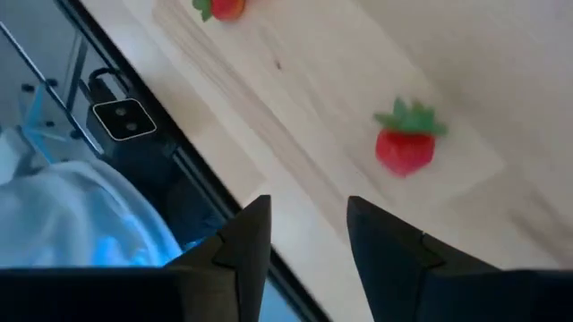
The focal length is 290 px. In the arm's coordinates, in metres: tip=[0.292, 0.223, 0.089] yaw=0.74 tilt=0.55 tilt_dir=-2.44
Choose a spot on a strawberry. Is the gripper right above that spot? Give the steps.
Strawberry: pixel (410, 131)
Where the gripper would land: (374, 151)
Gap right in the picture ≈ 0.016 m
Gap up in the picture ≈ 0.012 m
Picture right, in the arm's axes = (cos(yaw), sin(yaw)) = (cos(0.74), sin(0.74)) = (0.738, 0.674)
Picture up, in the arm's axes = (-sin(yaw), cos(yaw)) = (-0.674, 0.738)
Move = gap right × picture right + gap up × picture up = 0.016 × (0.738, 0.674) + 0.012 × (-0.674, 0.738) = (0.004, 0.020) m
Goal = tip + move = (0.292, 0.223) + (0.004, 0.020) = (0.296, 0.243) m
Length of the move = √(0.004² + 0.020²) = 0.02040 m
Lined up (within 0.02 m)? 0.02040 ≥ 0.02, so no
